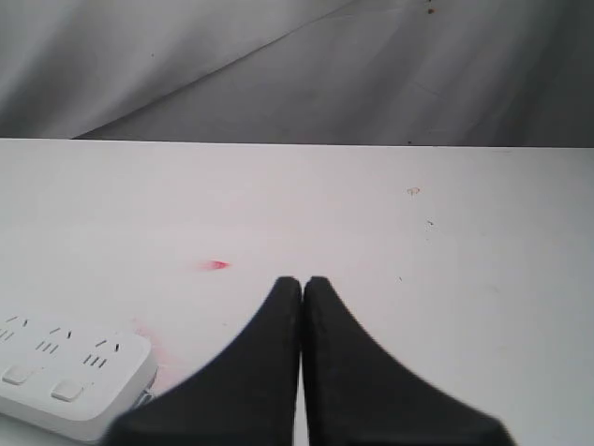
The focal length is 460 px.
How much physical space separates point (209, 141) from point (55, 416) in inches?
31.01

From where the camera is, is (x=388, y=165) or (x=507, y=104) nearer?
(x=388, y=165)

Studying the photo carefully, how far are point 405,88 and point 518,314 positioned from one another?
0.643 meters

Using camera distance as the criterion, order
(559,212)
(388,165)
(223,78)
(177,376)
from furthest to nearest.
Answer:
1. (223,78)
2. (388,165)
3. (559,212)
4. (177,376)

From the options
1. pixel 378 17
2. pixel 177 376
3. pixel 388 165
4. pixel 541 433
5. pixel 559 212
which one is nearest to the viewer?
pixel 541 433

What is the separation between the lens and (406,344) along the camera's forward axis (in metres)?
0.353

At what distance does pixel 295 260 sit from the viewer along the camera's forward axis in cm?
44.5

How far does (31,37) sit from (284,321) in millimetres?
1039

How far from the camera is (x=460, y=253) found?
443 millimetres

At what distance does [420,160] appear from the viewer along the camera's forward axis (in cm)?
61.4

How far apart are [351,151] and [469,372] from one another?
1.255ft

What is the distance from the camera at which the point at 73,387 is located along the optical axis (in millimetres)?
295

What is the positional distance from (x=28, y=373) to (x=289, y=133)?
75.6cm

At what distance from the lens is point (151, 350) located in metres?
0.320

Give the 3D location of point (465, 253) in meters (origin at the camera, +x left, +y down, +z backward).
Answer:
(-0.160, 0.029, -0.443)

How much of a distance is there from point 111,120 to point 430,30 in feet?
2.230

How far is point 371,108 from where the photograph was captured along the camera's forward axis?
0.946 meters

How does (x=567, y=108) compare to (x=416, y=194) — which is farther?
(x=567, y=108)

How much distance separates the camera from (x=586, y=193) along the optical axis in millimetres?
525

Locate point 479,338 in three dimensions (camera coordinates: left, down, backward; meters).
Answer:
(-0.138, 0.087, -0.356)

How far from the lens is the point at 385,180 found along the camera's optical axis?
574 millimetres

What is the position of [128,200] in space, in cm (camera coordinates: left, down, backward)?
(20.2, -2.7, -55.6)
